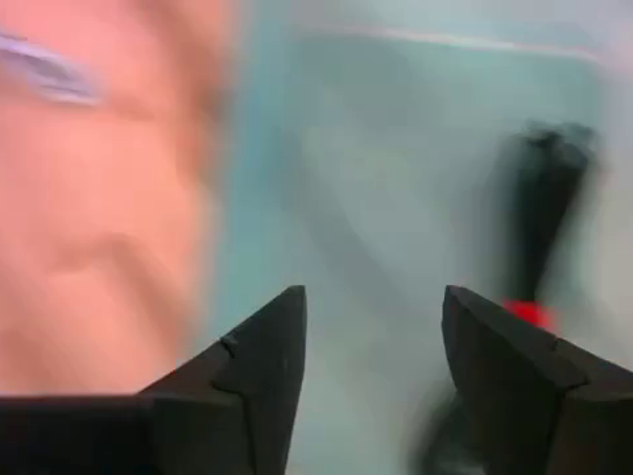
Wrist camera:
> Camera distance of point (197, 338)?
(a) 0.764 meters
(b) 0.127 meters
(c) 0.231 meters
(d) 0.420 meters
c
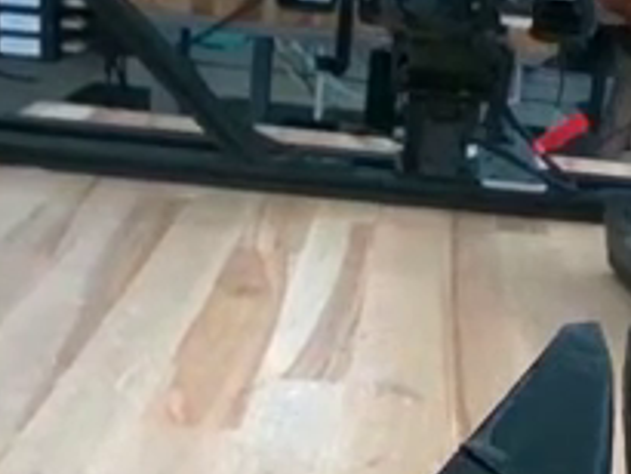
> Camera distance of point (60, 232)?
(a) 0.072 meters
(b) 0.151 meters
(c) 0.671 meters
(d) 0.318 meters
c
